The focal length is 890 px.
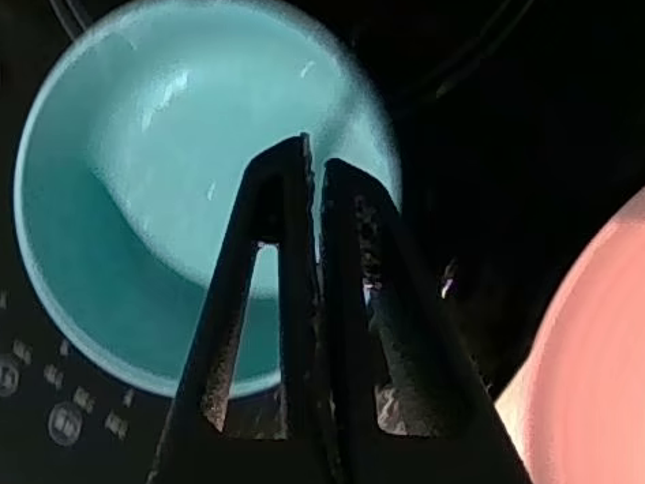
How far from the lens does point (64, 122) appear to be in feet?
0.873

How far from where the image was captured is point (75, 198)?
0.274m

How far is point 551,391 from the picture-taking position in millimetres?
269

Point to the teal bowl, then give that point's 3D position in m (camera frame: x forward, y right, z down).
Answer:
(164, 173), at (0.287, -0.052, -0.022)

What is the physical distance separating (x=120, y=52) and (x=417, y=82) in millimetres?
91

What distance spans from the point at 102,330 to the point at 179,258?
0.043 metres

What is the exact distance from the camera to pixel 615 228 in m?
0.255

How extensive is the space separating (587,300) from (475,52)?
8.0 centimetres

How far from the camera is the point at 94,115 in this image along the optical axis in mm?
274

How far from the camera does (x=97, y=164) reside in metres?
0.282

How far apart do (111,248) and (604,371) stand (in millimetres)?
152

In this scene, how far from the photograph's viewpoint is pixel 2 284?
308 millimetres

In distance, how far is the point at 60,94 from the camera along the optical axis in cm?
25.9

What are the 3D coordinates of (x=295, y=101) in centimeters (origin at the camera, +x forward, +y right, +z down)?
(27.6, -0.9, -4.3)

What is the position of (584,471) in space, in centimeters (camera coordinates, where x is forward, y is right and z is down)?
(27.1, 7.4, 6.6)
